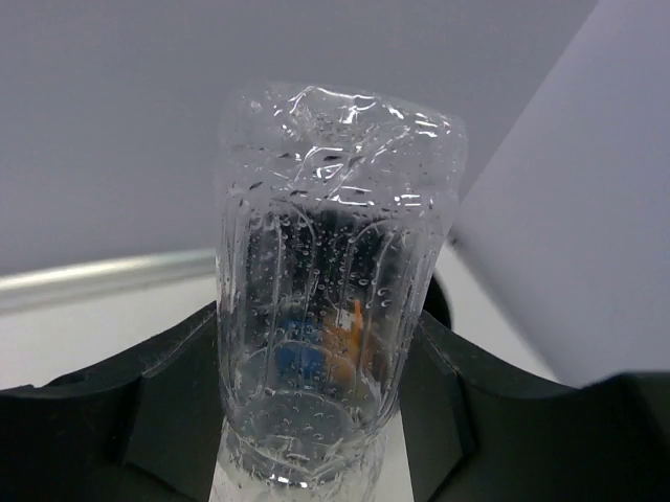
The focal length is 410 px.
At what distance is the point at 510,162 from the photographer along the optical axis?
775 millimetres

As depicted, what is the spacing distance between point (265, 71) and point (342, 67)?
104 mm

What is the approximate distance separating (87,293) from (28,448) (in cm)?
64.5

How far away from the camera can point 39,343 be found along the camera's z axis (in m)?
0.538

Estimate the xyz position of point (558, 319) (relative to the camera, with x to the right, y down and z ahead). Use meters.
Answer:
(0.415, 0.113, 0.739)

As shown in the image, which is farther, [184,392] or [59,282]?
[59,282]

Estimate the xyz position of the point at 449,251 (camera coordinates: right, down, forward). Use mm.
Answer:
(259, -13, 893)

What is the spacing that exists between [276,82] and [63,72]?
22.5 cm

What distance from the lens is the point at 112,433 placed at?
6.2 cm

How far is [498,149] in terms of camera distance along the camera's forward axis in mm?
796

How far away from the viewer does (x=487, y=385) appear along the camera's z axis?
2.66 inches

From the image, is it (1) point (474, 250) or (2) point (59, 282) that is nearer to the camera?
(2) point (59, 282)

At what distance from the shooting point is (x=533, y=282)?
77.1cm

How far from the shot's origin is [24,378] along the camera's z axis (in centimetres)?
50.6

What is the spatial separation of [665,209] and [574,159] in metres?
0.154

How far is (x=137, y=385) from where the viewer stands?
71mm

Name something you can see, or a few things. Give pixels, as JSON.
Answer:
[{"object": "bottle", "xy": [335, 261]}]

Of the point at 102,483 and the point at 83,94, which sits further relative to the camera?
the point at 83,94
